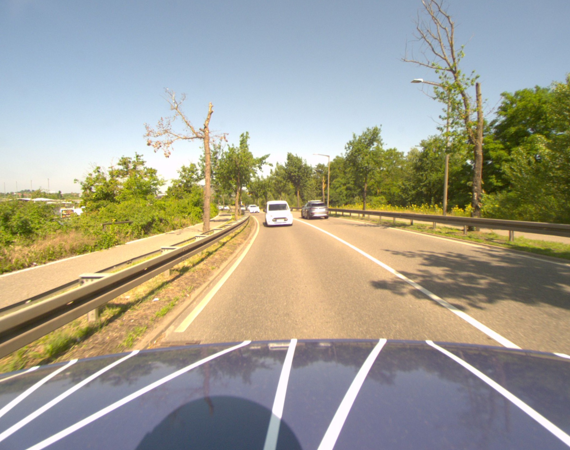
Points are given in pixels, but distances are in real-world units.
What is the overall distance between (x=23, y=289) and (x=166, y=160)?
5.69m

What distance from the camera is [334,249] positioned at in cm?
928

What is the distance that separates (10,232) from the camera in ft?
24.0

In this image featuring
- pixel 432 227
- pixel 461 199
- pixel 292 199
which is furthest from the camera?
pixel 292 199

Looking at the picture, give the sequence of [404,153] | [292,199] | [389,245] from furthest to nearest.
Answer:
[292,199]
[404,153]
[389,245]

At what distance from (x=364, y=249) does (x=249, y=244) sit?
4713 mm

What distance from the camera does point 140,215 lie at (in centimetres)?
1325

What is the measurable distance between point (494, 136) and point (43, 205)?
30721 millimetres

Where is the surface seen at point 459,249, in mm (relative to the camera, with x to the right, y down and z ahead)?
(5660, 771, 8341)

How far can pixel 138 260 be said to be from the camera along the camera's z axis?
26.0ft

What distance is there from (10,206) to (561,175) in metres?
20.4

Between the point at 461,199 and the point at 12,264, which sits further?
the point at 461,199

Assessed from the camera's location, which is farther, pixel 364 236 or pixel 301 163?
pixel 301 163

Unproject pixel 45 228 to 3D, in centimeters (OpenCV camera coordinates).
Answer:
(-722, 8, 831)

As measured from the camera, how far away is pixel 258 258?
8.38 m

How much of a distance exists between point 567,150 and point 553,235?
6623 mm

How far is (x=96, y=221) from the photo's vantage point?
13.7 metres

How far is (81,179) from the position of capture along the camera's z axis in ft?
54.5

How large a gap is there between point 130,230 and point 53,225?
230 centimetres

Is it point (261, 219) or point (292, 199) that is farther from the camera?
point (292, 199)

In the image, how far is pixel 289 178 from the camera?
44504 millimetres

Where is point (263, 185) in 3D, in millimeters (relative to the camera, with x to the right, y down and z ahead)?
(-5191, -10303, 67069)

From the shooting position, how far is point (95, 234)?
10.1 metres
